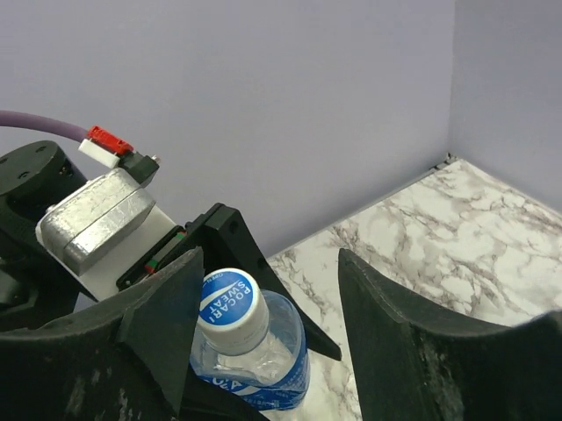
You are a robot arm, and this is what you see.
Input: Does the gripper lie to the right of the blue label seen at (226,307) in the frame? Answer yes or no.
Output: yes
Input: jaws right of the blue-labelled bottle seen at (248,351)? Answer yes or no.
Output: yes
